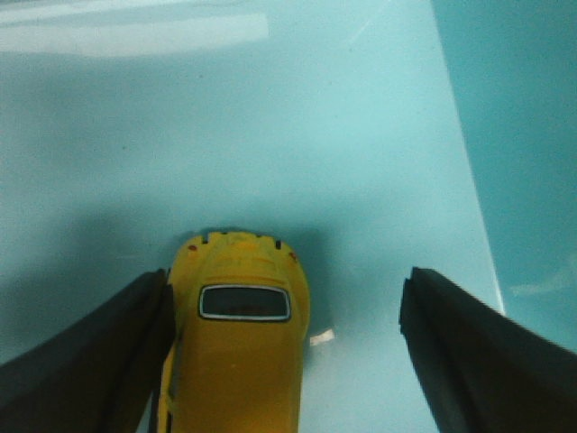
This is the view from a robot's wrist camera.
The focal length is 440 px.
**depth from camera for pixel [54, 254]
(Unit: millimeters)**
150 mm

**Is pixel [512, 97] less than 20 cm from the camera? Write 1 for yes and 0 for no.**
1

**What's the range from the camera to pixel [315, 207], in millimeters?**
172 mm

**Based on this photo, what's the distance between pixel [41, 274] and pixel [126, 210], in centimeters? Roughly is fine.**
3 cm

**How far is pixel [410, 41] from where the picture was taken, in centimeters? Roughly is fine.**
19 cm

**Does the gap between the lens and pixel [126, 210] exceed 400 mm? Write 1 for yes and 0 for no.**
0

